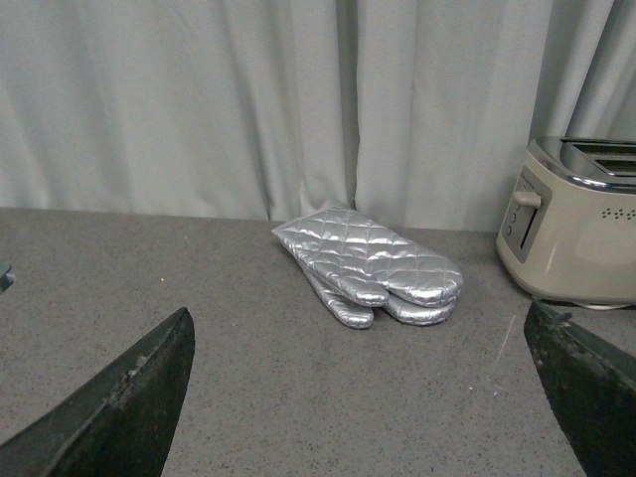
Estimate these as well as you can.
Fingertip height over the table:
11.0 inches
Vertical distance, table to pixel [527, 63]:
10.9 inches
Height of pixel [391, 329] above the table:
0.0 inches
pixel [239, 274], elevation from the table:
0.0 inches
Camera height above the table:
13.7 inches
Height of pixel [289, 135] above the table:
6.0 inches
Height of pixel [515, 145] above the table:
6.4 inches
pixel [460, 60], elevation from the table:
10.8 inches
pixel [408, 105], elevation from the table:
8.4 inches
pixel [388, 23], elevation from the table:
12.5 inches
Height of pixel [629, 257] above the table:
3.7 inches
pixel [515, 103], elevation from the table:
8.9 inches
